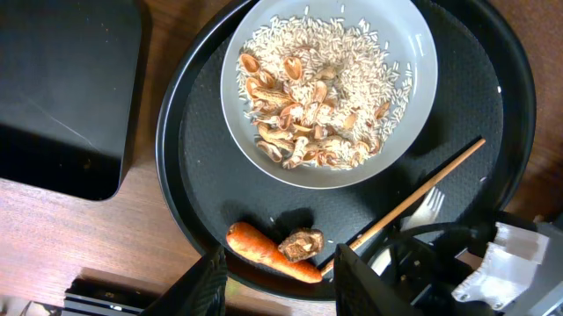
Give the two-axis move, ignoring depth, that centers the gripper on the white shallow bowl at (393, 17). In mm, please. No need to be exact. Use a full sentence.
The end effector points straight at the white shallow bowl after shifting 91 mm to the right and 74 mm up.
What side-to-side motion aligns the claw with the round black tray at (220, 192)? In mm, please. No need to be exact. Use a full sentence.
Relative to the jaws, the side-to-side position of the round black tray is 66 mm to the left.
Sideways, where's the carrot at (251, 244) compared to the fingertips? In mm, please. No need to be exact. Use a full sentence.
The horizontal offset in the image from the tool tip to the carrot is 33 mm to the left.
how far do I still have to push forward to be even with the carrot
In mm, please. No need to be exact. Use a full sentence.
In the gripper's forward direction, the gap from the tips to the carrot measures 164 mm.
What's the depth of the round black tray in this frame? In mm, please. No need to be exact. Use a full sentence.
The scene depth at the round black tray is 305 mm.
